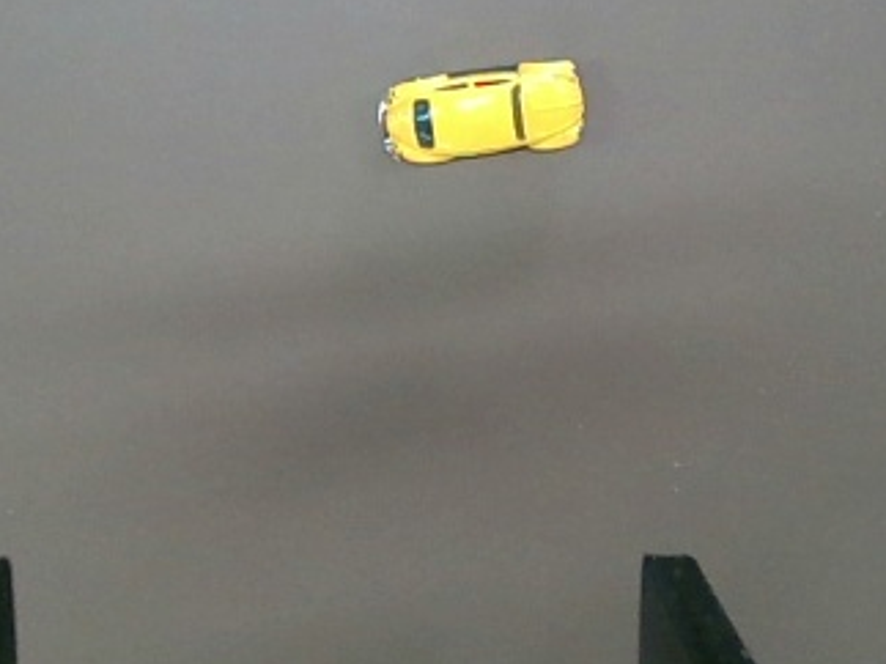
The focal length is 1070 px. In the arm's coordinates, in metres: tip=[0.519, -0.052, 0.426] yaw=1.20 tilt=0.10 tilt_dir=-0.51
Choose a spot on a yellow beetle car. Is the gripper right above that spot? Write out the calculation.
Yellow beetle car: pixel (514, 108)
Spot straight below the gripper: (390, 145)
Offset right in the image ≈ 0.067 m
Offset up in the image ≈ 0.022 m
Image right, in the arm's axes = (cos(yaw), sin(yaw)) = (cos(1.20), sin(1.20)) = (0.362, 0.932)
Image up, in the arm's axes = (-sin(yaw), cos(yaw)) = (-0.932, 0.362)
Move = offset right × image right + offset up × image up = 0.067 × (0.362, 0.932) + 0.022 × (-0.932, 0.362) = (0.004, 0.070) m
New position = tip + move = (0.519, -0.052) + (0.004, 0.070) = (0.523, 0.018) m
Distance to move = √(0.004² + 0.070²) = 0.070 m
Lined up (within 0.02 m)? 0.070 ≥ 0.02, so no
